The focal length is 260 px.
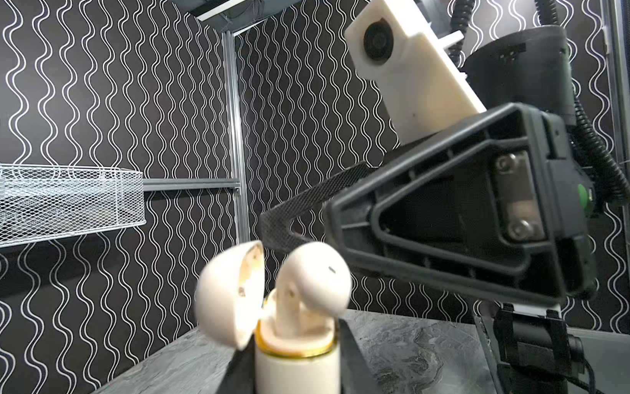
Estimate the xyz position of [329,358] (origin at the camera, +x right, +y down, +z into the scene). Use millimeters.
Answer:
(3, 35, 61)

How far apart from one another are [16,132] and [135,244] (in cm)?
31.8

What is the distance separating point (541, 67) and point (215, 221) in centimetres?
91.4

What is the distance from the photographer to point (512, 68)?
16.8 centimetres

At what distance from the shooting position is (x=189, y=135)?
82.1 centimetres

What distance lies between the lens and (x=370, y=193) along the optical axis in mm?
87

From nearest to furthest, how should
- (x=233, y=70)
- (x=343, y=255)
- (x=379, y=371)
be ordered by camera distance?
1. (x=343, y=255)
2. (x=379, y=371)
3. (x=233, y=70)

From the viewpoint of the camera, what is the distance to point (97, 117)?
1.904 feet

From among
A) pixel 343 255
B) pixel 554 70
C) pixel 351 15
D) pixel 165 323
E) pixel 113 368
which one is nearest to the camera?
pixel 343 255

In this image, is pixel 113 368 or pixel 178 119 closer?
pixel 113 368

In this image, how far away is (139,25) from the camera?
685 mm

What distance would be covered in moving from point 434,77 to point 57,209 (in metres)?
0.55

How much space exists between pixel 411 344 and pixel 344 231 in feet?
2.13

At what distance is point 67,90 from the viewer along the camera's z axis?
0.53 m

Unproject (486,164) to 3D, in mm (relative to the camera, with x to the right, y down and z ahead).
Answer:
(62, -11, 97)

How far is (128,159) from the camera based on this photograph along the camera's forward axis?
25.34 inches

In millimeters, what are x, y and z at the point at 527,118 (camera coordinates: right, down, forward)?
(79, -28, 100)

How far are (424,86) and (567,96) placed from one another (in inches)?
3.94

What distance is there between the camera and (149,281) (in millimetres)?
681

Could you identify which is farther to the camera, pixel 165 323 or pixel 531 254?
pixel 165 323

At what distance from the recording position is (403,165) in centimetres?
9.3

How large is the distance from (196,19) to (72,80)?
1.635 feet
